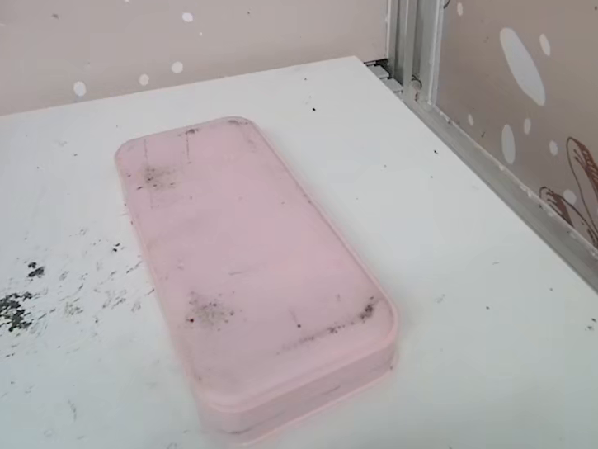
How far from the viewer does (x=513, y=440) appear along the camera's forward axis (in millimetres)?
219

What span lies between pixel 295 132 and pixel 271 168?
95 millimetres

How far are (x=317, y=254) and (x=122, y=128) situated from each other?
0.740ft

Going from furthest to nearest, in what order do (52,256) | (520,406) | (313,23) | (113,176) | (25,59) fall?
(313,23), (25,59), (113,176), (52,256), (520,406)

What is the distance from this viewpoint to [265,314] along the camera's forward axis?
0.237 metres

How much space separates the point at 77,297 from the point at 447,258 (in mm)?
193

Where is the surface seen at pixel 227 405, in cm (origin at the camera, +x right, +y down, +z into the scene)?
(-2.5, 6.1, 20.9)

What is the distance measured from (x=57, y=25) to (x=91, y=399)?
30.4 centimetres

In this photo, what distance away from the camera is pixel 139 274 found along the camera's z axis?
30.4 cm

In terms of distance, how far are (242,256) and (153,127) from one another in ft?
0.635

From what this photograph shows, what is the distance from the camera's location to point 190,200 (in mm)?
299

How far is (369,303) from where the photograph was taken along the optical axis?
0.237m

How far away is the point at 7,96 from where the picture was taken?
1.497 ft

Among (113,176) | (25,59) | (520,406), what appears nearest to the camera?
(520,406)

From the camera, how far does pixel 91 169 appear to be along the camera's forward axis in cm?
38.3

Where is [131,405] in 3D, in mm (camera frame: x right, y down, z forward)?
(-69, 71, 244)

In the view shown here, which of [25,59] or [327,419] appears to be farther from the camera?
[25,59]

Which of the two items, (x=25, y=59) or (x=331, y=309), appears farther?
(x=25, y=59)

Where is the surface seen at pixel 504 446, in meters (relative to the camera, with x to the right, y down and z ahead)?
(0.082, 0.082, 0.217)

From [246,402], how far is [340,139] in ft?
0.749

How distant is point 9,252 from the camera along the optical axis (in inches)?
12.75

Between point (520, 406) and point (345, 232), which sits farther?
point (345, 232)

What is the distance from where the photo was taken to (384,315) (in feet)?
0.763
